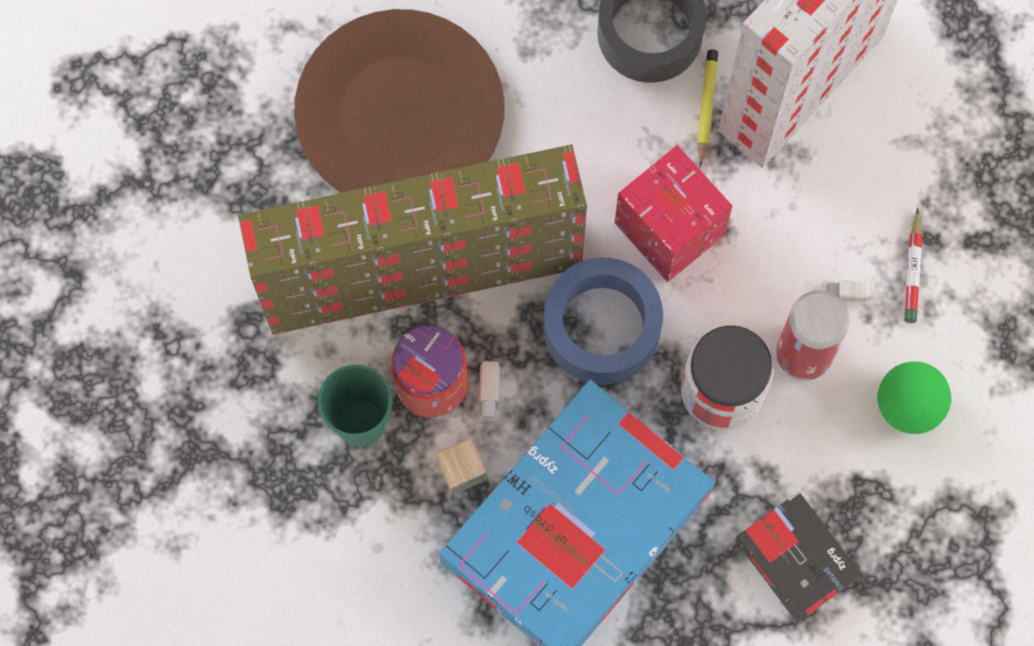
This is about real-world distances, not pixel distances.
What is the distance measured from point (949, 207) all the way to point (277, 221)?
649 mm

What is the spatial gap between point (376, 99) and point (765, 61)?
1.403ft

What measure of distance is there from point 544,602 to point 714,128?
0.49 meters

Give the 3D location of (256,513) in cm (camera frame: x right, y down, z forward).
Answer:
(-23.8, 17.5, 240.6)

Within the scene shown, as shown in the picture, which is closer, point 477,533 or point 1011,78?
point 477,533

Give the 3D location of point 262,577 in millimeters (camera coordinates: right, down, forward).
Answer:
(-231, 231, 2392)

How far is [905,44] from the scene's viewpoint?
8.251 feet

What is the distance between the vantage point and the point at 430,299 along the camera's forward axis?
2.45 metres

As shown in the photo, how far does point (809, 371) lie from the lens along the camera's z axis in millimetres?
2396

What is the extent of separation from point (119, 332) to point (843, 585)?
70.5 cm

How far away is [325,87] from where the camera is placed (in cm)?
249.4

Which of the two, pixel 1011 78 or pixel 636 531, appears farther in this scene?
pixel 1011 78

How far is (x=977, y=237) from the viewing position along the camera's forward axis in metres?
2.47

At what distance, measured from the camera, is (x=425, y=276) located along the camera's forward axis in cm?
236.7

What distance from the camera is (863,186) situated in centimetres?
248.1

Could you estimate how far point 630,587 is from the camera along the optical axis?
2.38 metres
